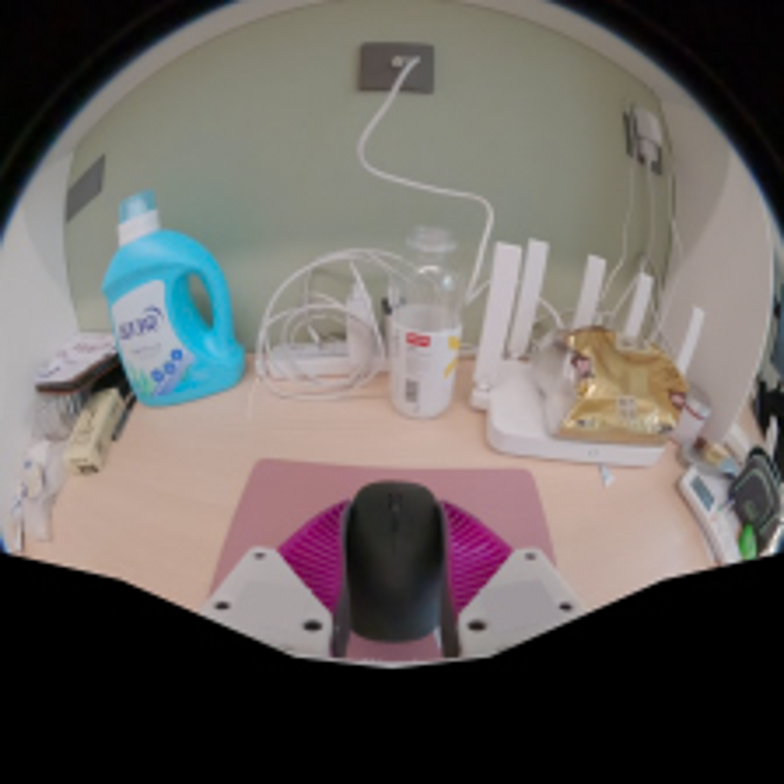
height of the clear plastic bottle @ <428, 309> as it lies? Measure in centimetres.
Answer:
Roughly 18.0cm
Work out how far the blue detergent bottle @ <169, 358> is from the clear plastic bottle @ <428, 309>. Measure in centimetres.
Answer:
Roughly 29.9cm
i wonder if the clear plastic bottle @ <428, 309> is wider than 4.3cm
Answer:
Yep
